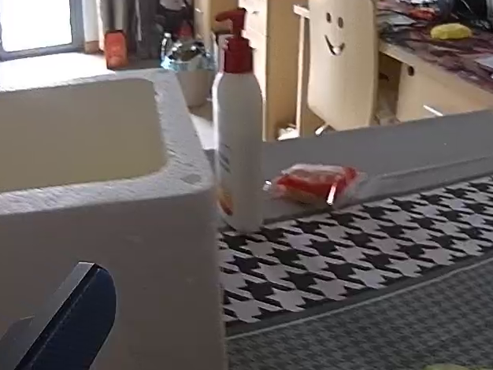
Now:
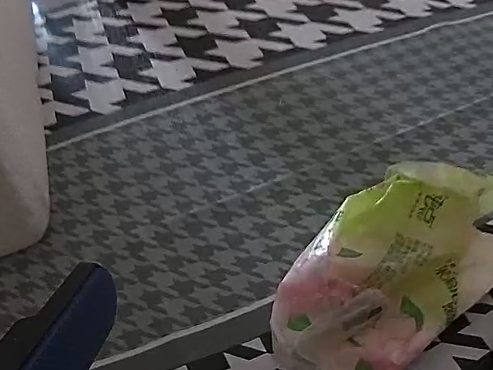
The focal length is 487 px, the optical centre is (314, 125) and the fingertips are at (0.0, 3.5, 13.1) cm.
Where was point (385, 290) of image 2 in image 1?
out of view
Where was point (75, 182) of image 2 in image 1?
[238, 364]
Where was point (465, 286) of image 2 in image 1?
out of view
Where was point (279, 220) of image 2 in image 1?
out of view
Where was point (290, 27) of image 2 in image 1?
[361, 272]
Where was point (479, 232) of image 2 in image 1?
out of view
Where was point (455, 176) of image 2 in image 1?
out of view
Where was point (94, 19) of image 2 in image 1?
[225, 249]
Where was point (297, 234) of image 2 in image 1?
out of view
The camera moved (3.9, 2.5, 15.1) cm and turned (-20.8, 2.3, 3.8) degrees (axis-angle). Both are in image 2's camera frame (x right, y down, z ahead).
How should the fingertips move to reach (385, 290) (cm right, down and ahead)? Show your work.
Same point in image 1: out of view, so can't triangulate
Depth: about 12.4 cm
Right of the camera: about 1.9 cm
Down from the camera: about 4.4 cm
Offset = (right, down, depth) - fingertips = (1.9, 4.4, 12.4) - (0.0, 3.5, 13.1) = (1.9, 0.9, -0.7) cm
Would closing now pinch that exact spot? yes
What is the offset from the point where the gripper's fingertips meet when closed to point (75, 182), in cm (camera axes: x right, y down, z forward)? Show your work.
Same point in image 1: (238, 364)
Lens distortion: too large to triangulate
Depth: about 17.7 cm
Right of the camera: about -9.5 cm
Down from the camera: about 2.3 cm
Offset = (right, down, depth) - fingertips = (-9.5, 2.3, 17.7) - (0.0, 3.5, 13.1) = (-9.5, -1.2, 4.6) cm
Would closing now pinch that exact spot? no
